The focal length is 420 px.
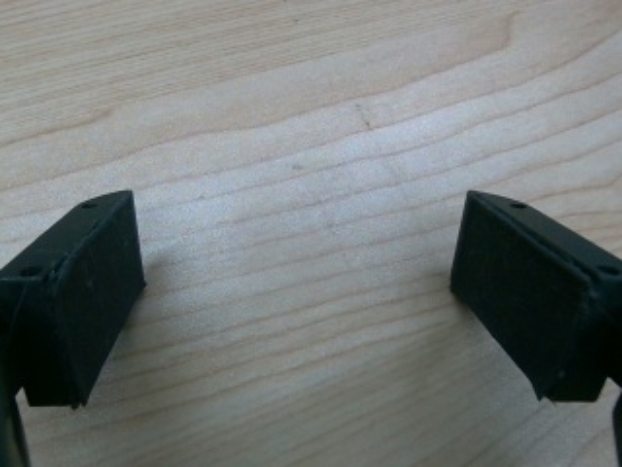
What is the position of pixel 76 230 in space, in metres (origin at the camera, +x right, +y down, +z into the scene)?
(-0.041, -0.001, 0.070)

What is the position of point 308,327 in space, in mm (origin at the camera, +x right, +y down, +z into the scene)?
(-1, 22, 99)

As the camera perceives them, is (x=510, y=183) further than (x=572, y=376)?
Yes

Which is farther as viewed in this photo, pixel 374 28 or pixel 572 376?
pixel 374 28

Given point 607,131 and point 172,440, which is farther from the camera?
point 607,131

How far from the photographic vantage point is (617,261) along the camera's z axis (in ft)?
0.214

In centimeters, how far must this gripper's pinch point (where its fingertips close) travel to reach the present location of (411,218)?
3.1

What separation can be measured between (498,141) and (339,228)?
5.5cm

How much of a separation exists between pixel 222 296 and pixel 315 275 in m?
0.023

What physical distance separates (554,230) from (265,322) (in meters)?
0.061

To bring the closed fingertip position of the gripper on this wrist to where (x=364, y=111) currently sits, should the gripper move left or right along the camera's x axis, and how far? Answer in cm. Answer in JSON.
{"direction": "right", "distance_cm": 2.0}

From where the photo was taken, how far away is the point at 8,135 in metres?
0.111

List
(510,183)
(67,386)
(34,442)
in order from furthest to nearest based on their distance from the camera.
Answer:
(510,183)
(34,442)
(67,386)

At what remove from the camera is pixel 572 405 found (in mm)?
97

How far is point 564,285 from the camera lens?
0.066m

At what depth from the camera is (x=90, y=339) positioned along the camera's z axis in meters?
0.068

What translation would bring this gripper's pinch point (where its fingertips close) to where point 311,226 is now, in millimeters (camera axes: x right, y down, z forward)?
(5, 3, 1)

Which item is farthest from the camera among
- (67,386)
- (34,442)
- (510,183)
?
(510,183)

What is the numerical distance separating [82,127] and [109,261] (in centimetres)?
6.0

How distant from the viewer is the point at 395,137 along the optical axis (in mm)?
123

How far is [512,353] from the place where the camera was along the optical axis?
0.079 m

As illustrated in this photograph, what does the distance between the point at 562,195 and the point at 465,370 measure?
57 mm

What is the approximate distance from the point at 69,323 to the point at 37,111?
0.277 feet

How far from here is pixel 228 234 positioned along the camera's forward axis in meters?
0.106

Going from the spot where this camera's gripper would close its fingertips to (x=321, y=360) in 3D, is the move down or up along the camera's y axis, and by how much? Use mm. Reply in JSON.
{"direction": "down", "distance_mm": 33}

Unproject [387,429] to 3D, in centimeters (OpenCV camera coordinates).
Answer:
(1.6, 4.2, 9.1)

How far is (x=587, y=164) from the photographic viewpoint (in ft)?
0.410
